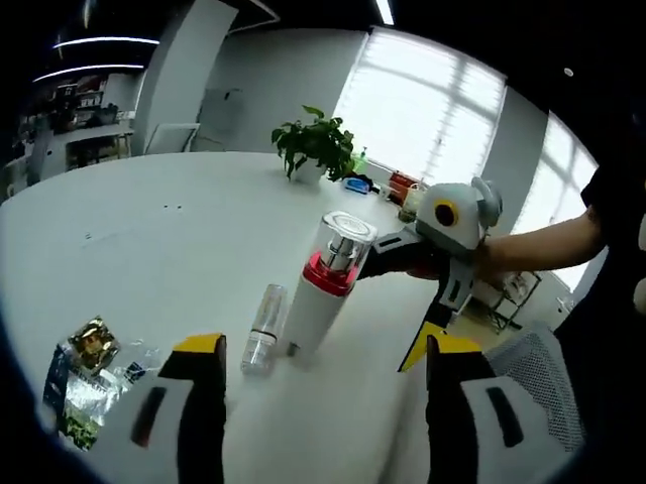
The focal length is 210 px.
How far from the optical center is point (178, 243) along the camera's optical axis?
0.297m

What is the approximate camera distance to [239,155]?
105.3 centimetres

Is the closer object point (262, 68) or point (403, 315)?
point (403, 315)

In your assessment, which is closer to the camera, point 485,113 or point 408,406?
point 408,406

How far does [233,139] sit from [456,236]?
3.270 meters

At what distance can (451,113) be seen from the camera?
1.728 metres

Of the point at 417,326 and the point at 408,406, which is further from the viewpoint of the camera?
the point at 417,326

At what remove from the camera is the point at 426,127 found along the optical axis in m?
1.899

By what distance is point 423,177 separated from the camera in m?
2.088

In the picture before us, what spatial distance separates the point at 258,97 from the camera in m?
2.352

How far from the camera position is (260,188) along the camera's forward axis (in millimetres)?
669

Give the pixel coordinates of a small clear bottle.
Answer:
[262, 328]

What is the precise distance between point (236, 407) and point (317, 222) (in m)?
0.485

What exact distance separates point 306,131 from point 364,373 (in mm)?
832

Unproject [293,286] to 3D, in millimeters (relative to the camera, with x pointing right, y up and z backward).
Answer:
(-53, -71, -322)

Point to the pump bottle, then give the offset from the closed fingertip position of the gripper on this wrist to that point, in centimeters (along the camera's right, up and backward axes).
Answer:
(325, 282), offset (0.1, 2.1, -2.3)

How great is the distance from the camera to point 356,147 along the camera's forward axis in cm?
225.9

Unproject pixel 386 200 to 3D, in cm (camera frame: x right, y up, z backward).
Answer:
(34.8, 24.2, -121.7)

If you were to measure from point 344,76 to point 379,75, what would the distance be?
0.408 m

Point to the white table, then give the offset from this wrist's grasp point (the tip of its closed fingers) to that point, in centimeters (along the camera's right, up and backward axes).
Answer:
(151, 252), offset (-27.5, 3.2, -12.8)
